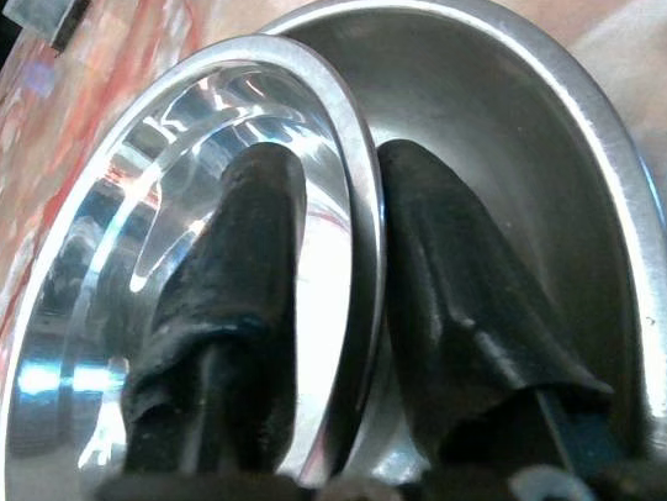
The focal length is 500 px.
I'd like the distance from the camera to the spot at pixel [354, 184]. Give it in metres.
It's 0.080 m away.
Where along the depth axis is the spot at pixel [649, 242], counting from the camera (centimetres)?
About 8.0 cm from the camera.
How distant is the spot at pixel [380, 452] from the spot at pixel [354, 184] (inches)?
Around 1.6 in, point to point.
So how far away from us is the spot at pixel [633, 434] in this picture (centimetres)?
Looks like 7.2 cm.
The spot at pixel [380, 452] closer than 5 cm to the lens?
Nope
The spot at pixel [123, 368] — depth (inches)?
The depth is 6.8 in.
